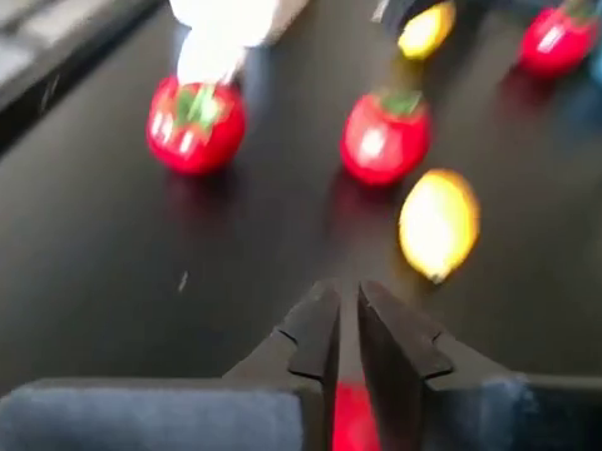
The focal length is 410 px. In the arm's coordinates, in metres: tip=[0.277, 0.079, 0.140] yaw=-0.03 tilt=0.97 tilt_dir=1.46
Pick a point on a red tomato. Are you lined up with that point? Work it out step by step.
Red tomato: at (196, 119)
Where the gripper would land if lowered vertically: (306, 414)
Offset right in the picture: about -0.081 m
Offset up in the picture: about 0.175 m
Picture right, in the arm's axes = (cos(yaw), sin(yaw)) = (cos(-0.03), sin(-0.03)) = (1.000, -0.030)
Picture up, in the arm's axes = (-sin(yaw), cos(yaw)) = (0.030, 1.000)
Move = offset right * picture right + offset up * picture up = -0.081 * (1.000, -0.030) + 0.175 * (0.030, 1.000) = (-0.076, 0.177) m
New position = tip + move = (0.277, 0.079) + (-0.076, 0.177) = (0.201, 0.256) m
Distance to move = sqrt((-0.076)^2 + 0.177^2) = 0.193 m
Lined up (within 0.02 m)? 0.193 >= 0.02, so no
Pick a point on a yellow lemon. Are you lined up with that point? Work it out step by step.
Yellow lemon: at (439, 219)
Where the gripper would land if lowered vertically: (306, 414)
Offset right in the picture: about 0.087 m
Offset up in the picture: about 0.115 m
Picture right, in the arm's axes = (cos(yaw), sin(yaw)) = (cos(-0.03), sin(-0.03)) = (1.000, -0.030)
Picture up, in the arm's axes = (-sin(yaw), cos(yaw)) = (0.030, 1.000)
Move = offset right * picture right + offset up * picture up = 0.087 * (1.000, -0.030) + 0.115 * (0.030, 1.000) = (0.090, 0.112) m
New position = tip + move = (0.277, 0.079) + (0.090, 0.112) = (0.367, 0.191) m
Distance to move = sqrt(0.090^2 + 0.112^2) = 0.144 m
Lined up (within 0.02 m)? 0.144 >= 0.02, so no
